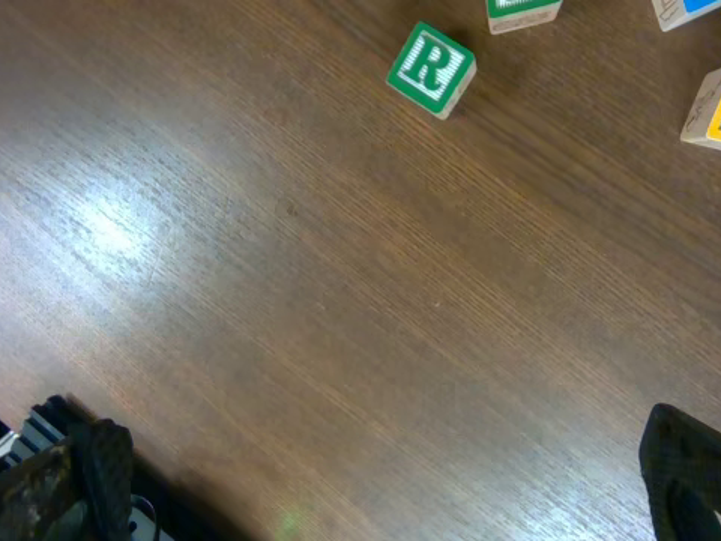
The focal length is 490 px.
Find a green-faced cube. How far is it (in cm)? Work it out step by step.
Location: (436, 66)
Opposite edges: (402, 51), (463, 89)
Size in the image = √((463 − 402)² + (89 − 51)²) = 72 px
Physical size ≈ 3.3 cm
Depth = focal length × physical size ÷ size in the image = 490 × 3.3 ÷ 72 = 22.5 cm
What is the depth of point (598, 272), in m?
0.25
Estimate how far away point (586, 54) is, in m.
0.23
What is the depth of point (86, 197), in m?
0.32
